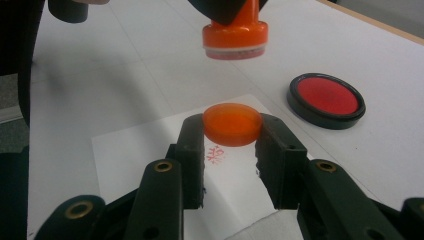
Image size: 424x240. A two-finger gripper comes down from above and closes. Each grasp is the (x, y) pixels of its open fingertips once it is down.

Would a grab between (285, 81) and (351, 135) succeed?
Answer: Yes

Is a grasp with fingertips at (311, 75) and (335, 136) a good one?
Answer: Yes

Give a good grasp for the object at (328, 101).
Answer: [[280, 83], [372, 125]]

